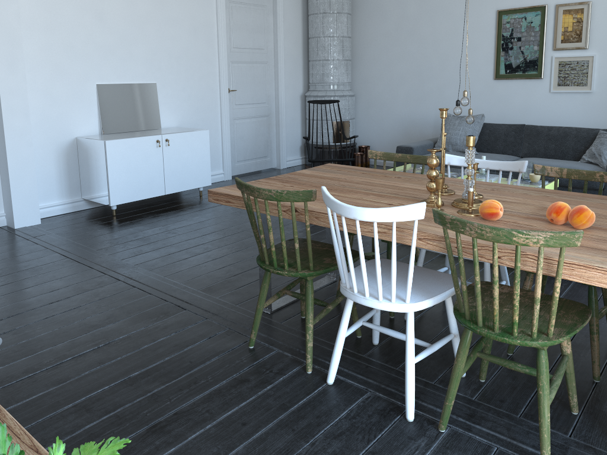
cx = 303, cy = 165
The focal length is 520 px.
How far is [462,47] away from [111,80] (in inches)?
165

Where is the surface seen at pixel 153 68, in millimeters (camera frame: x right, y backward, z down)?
(-1634, -5697, -1058)

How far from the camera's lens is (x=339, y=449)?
1807 mm

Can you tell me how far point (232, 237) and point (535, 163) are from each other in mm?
3104

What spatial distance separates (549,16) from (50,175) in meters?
5.52

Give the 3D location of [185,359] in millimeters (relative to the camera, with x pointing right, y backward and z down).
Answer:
(-545, -2405, 894)

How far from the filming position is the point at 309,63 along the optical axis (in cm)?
768

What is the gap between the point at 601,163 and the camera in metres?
5.02

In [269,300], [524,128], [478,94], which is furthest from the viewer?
[478,94]

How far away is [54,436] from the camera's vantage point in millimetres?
1901

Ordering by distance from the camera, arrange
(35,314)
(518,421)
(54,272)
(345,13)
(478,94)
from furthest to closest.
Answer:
(345,13), (478,94), (54,272), (35,314), (518,421)

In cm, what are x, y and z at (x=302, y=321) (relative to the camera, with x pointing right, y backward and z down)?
(0, -275, 83)

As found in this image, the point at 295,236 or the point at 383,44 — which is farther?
the point at 383,44

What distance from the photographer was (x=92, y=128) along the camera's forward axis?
523cm

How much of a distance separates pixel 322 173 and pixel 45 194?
3168 millimetres

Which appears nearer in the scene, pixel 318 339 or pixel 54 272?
pixel 318 339

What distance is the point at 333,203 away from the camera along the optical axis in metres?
1.96

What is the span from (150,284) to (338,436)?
1.79 metres

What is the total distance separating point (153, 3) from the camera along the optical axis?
18.4 ft

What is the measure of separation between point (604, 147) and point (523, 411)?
382cm

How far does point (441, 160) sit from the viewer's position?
2476mm

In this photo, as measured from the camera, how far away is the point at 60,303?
3.03 meters

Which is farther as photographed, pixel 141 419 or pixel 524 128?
pixel 524 128
